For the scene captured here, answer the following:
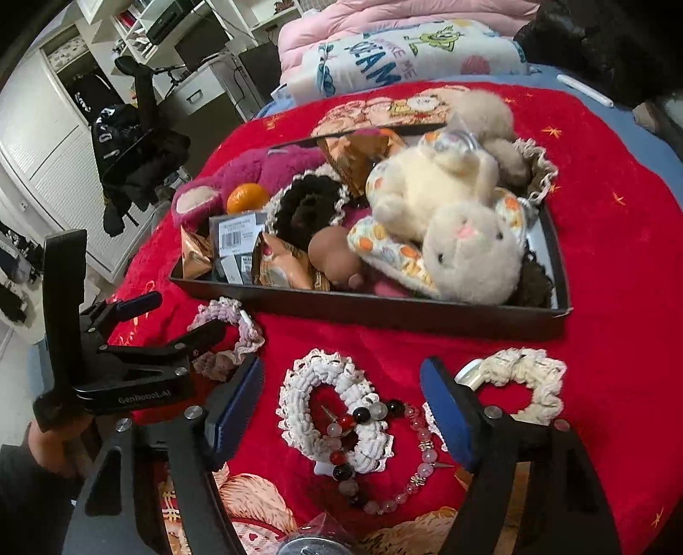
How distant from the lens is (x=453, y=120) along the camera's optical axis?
0.177m

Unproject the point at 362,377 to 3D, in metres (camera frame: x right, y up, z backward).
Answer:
(0.013, -0.052, -0.151)

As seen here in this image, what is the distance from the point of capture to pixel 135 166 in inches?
33.95

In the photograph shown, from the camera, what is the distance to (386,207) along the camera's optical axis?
0.446ft

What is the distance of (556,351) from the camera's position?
0.115 m

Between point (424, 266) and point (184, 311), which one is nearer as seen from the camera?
point (424, 266)

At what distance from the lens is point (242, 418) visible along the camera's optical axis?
7.8 centimetres

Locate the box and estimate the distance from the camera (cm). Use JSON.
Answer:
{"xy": [384, 312], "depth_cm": 14.8}

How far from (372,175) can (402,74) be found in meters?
0.534

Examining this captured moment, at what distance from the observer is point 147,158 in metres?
0.883

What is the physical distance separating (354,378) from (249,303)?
0.342 feet

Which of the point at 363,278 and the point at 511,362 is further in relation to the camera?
the point at 363,278

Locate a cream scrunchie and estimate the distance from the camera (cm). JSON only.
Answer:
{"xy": [529, 380], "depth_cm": 10.2}

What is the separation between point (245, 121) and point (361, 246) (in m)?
1.323

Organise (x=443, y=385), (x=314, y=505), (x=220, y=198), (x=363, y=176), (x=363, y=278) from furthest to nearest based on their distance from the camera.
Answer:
1. (x=220, y=198)
2. (x=363, y=176)
3. (x=363, y=278)
4. (x=314, y=505)
5. (x=443, y=385)

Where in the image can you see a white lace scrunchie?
(299, 410)

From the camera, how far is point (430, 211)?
131 millimetres

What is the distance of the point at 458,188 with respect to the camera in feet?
0.405

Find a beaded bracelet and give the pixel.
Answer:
(410, 427)

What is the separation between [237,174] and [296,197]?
0.092 m

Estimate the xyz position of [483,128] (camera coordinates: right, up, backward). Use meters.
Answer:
(0.112, 0.127, -0.156)
